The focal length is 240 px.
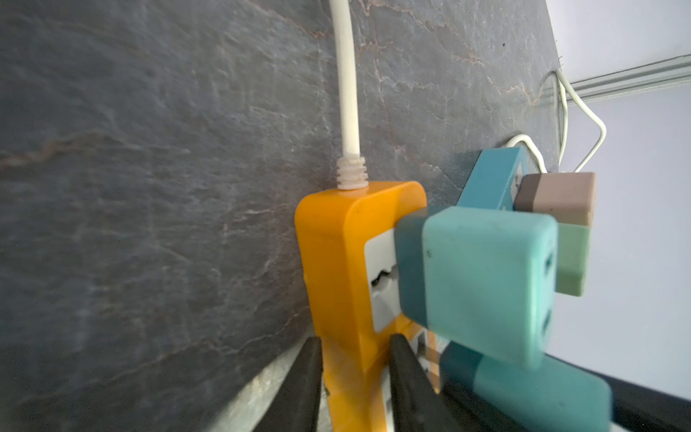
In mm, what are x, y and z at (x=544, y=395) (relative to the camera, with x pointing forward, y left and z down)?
(72, -58, 51)

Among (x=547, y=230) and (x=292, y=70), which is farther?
(x=292, y=70)

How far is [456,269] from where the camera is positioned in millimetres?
73

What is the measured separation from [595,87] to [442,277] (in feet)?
2.395

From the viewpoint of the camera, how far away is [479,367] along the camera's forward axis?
83mm

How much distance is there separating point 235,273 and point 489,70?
0.264m

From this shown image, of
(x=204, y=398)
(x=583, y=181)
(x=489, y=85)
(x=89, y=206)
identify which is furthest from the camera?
(x=489, y=85)

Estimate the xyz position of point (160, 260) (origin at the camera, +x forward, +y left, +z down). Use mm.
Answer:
(71, 55, 13)

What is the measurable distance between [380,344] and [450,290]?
0.034 m

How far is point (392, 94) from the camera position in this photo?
0.134 m

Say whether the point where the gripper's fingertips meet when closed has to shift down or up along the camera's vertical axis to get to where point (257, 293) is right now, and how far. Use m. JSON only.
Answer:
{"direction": "up", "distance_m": 0.023}

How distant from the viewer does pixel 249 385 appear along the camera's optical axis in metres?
0.090

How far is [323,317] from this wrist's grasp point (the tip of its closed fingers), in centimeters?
1.6

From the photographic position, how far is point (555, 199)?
178 mm

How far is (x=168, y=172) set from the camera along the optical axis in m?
0.071

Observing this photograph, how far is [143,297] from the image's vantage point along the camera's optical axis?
68 mm

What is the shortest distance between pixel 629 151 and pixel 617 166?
33 millimetres

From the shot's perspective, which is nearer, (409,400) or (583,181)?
(409,400)

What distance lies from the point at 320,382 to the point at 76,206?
0.288 ft

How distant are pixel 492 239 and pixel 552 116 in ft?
1.721

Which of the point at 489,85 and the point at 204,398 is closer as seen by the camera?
the point at 204,398

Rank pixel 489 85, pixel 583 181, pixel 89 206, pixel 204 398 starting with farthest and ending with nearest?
pixel 489 85
pixel 583 181
pixel 204 398
pixel 89 206

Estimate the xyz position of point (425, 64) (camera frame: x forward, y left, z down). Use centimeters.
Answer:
(15.5, -4.8, -8.8)

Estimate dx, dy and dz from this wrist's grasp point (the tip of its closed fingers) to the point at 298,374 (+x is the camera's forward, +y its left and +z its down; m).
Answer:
(-0.023, 0.014, -0.006)

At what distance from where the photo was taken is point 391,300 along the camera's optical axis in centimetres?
9.3

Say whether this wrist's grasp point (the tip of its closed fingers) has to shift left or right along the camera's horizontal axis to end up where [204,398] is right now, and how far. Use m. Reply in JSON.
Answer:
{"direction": "left", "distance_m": 0.047}

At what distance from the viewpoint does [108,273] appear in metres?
0.063
